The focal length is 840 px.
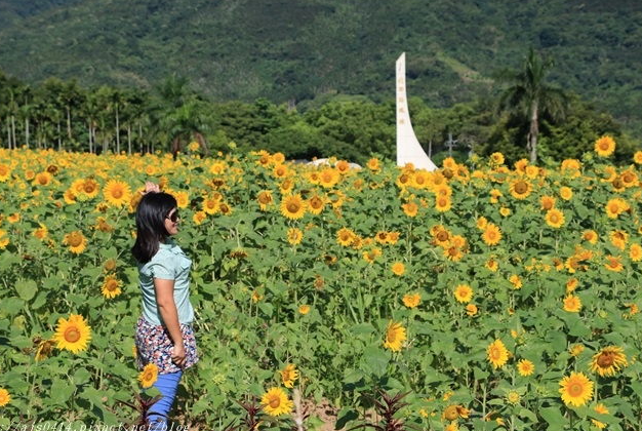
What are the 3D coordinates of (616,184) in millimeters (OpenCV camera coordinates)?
(2640, -279, 7570)

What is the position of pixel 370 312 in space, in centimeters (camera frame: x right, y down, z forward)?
(33, 64, 555)

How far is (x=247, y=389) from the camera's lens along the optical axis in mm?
3687

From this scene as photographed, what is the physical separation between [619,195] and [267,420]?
200 inches

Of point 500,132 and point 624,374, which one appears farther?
point 500,132

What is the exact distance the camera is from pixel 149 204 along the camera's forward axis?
3913mm

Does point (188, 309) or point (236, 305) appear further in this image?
point (236, 305)

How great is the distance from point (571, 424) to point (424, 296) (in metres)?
1.83

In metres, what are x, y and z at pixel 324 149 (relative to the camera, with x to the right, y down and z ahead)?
(0.30, -5.65, 71.57)

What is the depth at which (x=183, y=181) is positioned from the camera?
6.52m

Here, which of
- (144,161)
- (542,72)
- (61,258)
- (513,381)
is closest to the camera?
(513,381)

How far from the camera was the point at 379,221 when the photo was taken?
6577mm

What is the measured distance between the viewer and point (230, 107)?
261 ft

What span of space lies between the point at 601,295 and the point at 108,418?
3035 millimetres

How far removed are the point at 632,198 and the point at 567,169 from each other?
1.95 feet

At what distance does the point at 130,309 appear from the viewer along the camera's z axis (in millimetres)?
4792

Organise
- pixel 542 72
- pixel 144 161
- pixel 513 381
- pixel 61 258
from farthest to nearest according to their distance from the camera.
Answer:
pixel 542 72 → pixel 144 161 → pixel 61 258 → pixel 513 381

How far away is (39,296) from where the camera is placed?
183 inches

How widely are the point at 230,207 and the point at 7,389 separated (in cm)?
279

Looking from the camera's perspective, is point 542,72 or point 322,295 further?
point 542,72

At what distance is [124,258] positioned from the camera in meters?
5.20

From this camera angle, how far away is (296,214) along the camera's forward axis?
241 inches

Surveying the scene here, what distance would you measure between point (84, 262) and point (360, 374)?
2602mm
